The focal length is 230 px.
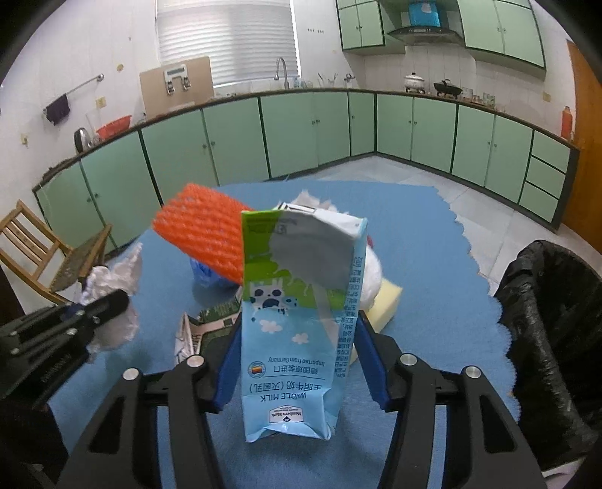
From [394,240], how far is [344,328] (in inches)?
8.22

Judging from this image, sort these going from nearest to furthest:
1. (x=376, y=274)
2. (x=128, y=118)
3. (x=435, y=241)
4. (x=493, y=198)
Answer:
1. (x=376, y=274)
2. (x=435, y=241)
3. (x=128, y=118)
4. (x=493, y=198)

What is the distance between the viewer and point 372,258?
5.79 inches

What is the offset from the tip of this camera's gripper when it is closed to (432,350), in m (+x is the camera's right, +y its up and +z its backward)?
(0.108, -0.043, -0.029)

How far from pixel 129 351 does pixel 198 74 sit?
1.852m

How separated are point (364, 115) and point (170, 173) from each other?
1.950m

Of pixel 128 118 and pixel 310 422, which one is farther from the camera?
pixel 128 118

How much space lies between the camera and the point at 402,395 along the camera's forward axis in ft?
0.202

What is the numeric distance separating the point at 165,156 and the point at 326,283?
1.586 m

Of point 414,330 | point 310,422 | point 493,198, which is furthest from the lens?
point 493,198

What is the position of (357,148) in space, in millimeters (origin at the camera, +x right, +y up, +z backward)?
(586, 1132, -2220)

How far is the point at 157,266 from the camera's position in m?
0.288

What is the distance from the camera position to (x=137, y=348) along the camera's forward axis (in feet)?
0.593

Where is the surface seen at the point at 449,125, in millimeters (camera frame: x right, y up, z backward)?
(1328, 1170, -1525)

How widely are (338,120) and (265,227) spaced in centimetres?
223.0

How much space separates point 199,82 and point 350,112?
4.703ft

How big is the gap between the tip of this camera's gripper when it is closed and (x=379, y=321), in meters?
0.068

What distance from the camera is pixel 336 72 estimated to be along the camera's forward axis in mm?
2103

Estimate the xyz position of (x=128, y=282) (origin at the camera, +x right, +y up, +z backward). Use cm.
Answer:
(-13.4, -2.1, -13.9)

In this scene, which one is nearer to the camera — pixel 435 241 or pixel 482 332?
pixel 482 332

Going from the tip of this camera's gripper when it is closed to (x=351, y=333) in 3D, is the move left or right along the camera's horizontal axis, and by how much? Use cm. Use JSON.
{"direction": "right", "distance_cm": 2.2}

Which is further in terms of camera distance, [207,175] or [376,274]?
[207,175]

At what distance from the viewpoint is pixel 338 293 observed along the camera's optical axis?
9.9 centimetres

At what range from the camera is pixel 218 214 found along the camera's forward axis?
0.153m

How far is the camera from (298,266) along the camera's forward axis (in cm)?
9.7

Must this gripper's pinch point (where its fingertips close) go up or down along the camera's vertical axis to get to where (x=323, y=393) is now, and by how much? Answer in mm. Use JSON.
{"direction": "down", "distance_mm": 31}

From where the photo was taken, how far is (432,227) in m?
0.293
